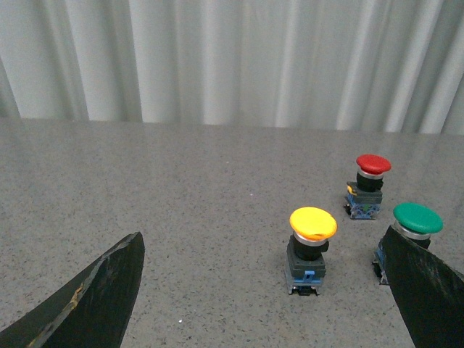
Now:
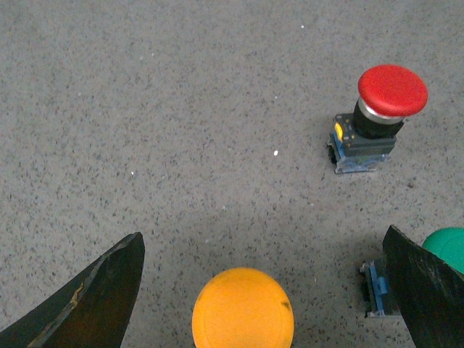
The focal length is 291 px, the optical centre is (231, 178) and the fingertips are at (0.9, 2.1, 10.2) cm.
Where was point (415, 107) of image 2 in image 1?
[386, 168]
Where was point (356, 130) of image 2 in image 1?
[359, 188]
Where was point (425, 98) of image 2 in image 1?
[390, 165]
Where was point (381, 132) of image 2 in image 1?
[372, 185]
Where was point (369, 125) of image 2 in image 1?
[365, 181]
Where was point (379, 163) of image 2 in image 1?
[376, 213]
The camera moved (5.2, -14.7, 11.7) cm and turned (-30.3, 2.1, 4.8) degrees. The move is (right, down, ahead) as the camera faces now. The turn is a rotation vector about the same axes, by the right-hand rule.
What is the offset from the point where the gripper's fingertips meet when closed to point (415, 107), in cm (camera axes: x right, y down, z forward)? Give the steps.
Match in image 1: (386, 168)
Lens distortion: small
With the camera's turn undone = (386, 168) rotated by (30.3, -2.1, -4.8) degrees = (392, -20)
Disparity in y = -20 - 107 = -127 px
Pixels from centre = -20 - 178 = -198 px
Depth = (focal length * move down - pixels from centre * move ahead) / disparity = (291 * (-14.7) - (-198) * 11.7) / (-127) = (-4277.7 - (-2316.6)) / (-127) = -1961.1 / (-127) = 15.4 cm
Right of the camera: about 9.9 cm
Down from the camera: about -3.8 cm
Offset = (right, down, depth) - fingertips = (9.9, -3.8, 15.4) - (0.9, 2.1, 10.2) = (9.0, -5.9, 5.2) cm
Would closing now pinch that exact spot? no
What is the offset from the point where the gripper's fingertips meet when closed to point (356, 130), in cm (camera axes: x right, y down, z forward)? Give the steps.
Match in image 1: (359, 188)
Lens distortion: small
With the camera's turn undone = (359, 188) rotated by (30.3, -2.1, -4.8) degrees = (357, 10)
Disparity in y = 10 - 130 = -120 px
Pixels from centre = 10 - 178 = -168 px
Depth = (focal length * move down - pixels from centre * move ahead) / disparity = (291 * (-14.7) - (-168) * 11.7) / (-120) = (-4277.7 - (-1965.6)) / (-120) = -2312.1 / (-120) = 19.3 cm
Right of the camera = (x - centre x) * depth / focal length = (356 - 231) * 19.3 / 291 = 8.3 cm
Down from the camera = (y - centre y) * depth / focal length = (130 - 178) * 19.3 / 291 = -3.2 cm
Offset = (right, down, depth) - fingertips = (8.3, -3.2, 19.3) - (0.9, 2.1, 10.2) = (7.4, -5.3, 9.1) cm
Would closing now pinch that exact spot? no
